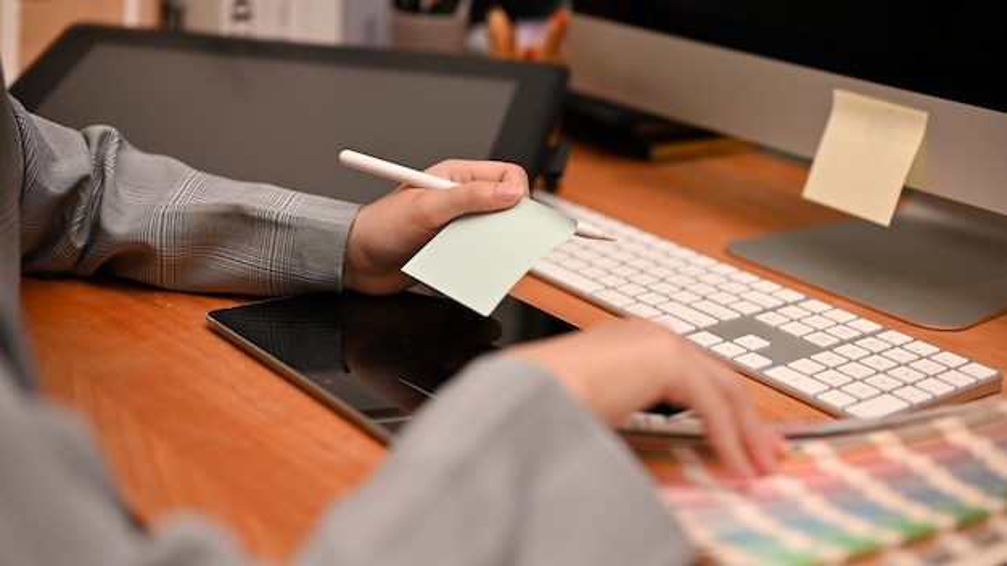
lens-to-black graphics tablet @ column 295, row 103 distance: 50.9 inches
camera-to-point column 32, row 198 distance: 43.7 inches
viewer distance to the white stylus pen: 43.1 inches
